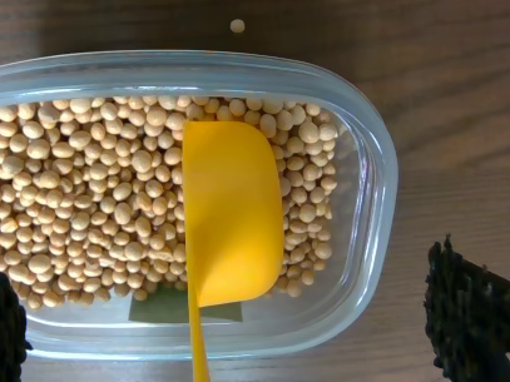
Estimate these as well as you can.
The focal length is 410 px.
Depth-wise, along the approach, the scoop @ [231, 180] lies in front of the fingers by 4.3 cm.
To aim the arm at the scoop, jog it 0.7 cm right and 0.9 cm up.
